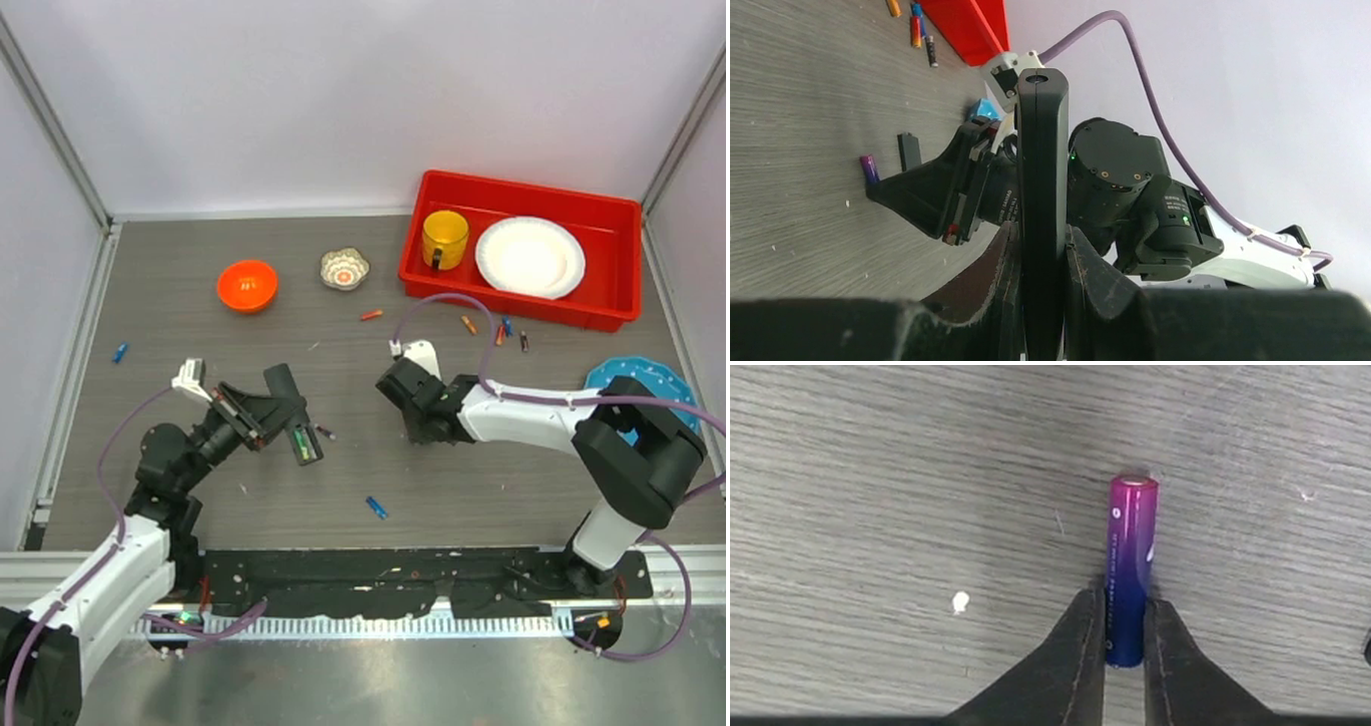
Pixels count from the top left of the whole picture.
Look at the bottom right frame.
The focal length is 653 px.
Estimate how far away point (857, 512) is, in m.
0.140
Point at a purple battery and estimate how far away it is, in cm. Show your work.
Position in the image: (1130, 553)
Opposite edges: (1125, 668), (1134, 474)
Size in the image = √((1134 − 1125)² + (668 − 474)²) = 194 px
True size ≈ 4.4 cm
Depth = focal length × true size ÷ size in the image = 653 × 4.4 ÷ 194 = 14.8 cm
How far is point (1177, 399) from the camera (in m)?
0.137
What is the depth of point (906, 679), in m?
0.154
